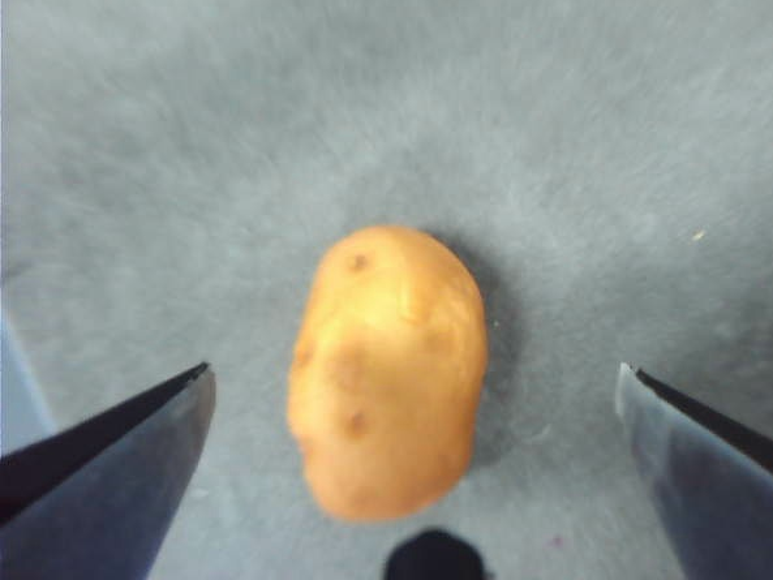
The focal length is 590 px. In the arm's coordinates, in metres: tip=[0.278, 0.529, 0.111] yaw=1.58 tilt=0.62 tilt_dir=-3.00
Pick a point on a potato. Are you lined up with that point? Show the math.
Potato: at (389, 372)
Spot straight below the gripper: (439, 386)
Error right in the picture ≈ -0.015 m
Error up in the picture ≈ 0.004 m
Picture right, in the arm's axes = (cos(yaw), sin(yaw)) = (cos(1.58), sin(1.58)) = (-0.009, 1.000)
Picture up, in the arm's axes = (-sin(yaw), cos(yaw)) = (-1.000, -0.009)
Move = error right × picture right + error up × picture up = -0.015 × (-0.009, 1.000) + 0.004 × (-1.000, -0.009) = (-0.004, -0.015) m
Target = tip + move = (0.278, 0.529) + (-0.004, -0.015) = (0.274, 0.514) m
Length of the move = √((-0.004)² + (-0.015)²) = 0.016 m
Lined up (within 0.02 m)? 0.016 < 0.02, so yes
